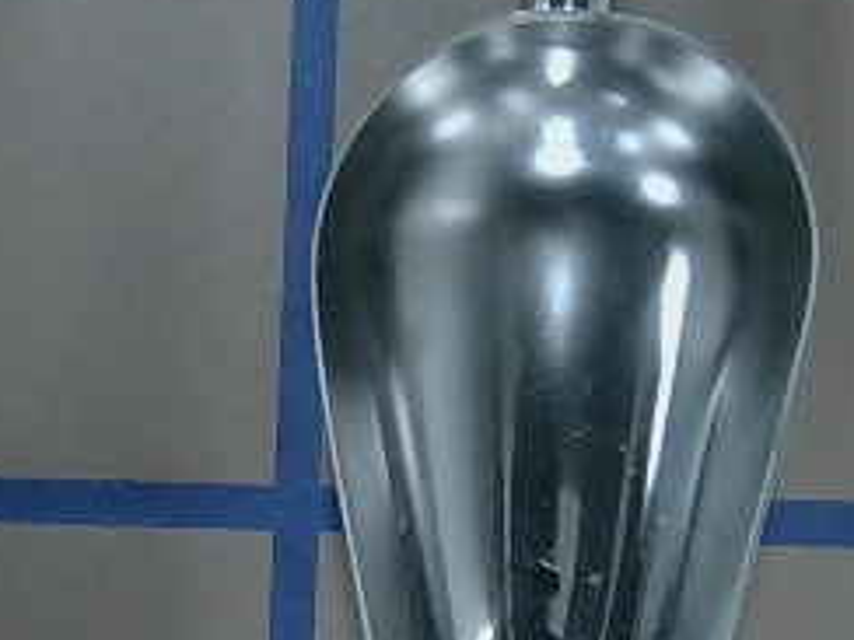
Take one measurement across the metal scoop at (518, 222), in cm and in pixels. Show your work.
Physical size ≈ 9.4 cm
Opposite edges: (320, 222), (813, 222)
Apparent size = 813 − 320 = 493 px
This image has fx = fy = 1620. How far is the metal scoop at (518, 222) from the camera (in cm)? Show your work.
Depth = focal length × physical size ÷ apparent size = 1620 × 9.4 ÷ 493 = 30.9 cm
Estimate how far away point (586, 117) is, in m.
0.302
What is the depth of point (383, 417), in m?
0.316
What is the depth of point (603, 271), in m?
0.303
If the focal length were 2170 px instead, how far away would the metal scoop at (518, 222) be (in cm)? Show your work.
Depth = focal length × physical size ÷ apparent size = 2170 × 9.4 ÷ 493 = 41.4 cm
